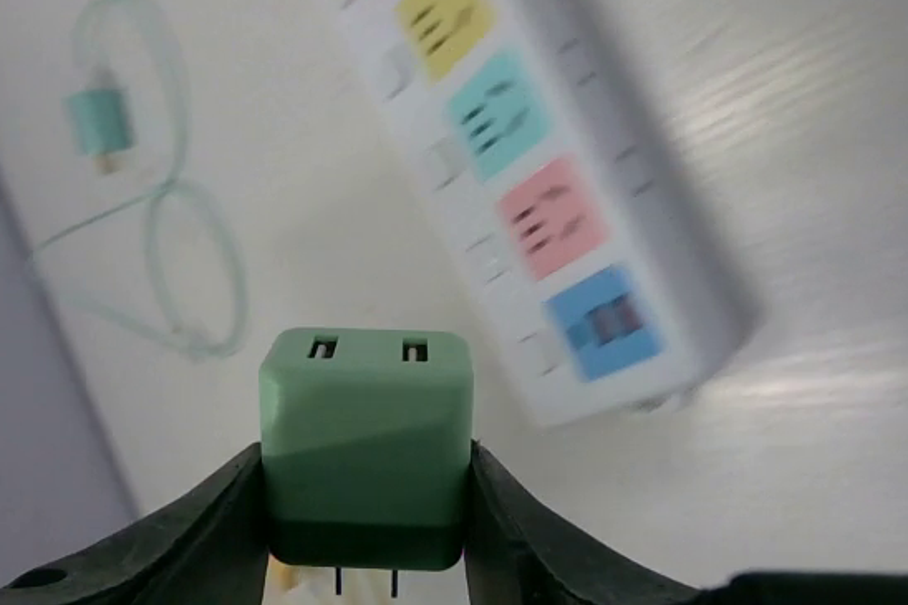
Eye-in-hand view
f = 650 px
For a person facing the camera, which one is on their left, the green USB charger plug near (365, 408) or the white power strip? the white power strip
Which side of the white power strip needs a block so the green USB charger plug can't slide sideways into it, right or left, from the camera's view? left
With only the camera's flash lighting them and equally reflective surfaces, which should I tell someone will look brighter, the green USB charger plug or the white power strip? the green USB charger plug
